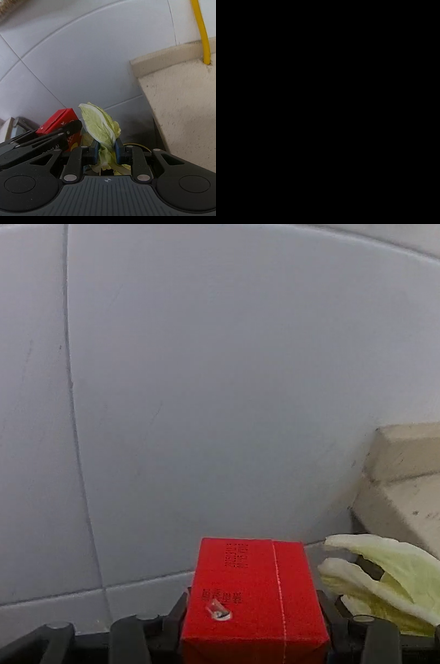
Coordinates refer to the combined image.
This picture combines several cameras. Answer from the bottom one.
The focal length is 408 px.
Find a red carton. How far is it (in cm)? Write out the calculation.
Pixel: (254, 605)
Edge pixels: (182, 624), (326, 628)
Size in the image = sqrt((326 - 182)^2 + (628 - 624)^2) = 144 px
Real size: about 3.7 cm
Depth = focal length * real size / size in the image = 408 * 3.7 / 144 = 10.5 cm
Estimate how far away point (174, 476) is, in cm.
24.7
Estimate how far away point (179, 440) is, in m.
0.231
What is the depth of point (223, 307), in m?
0.188
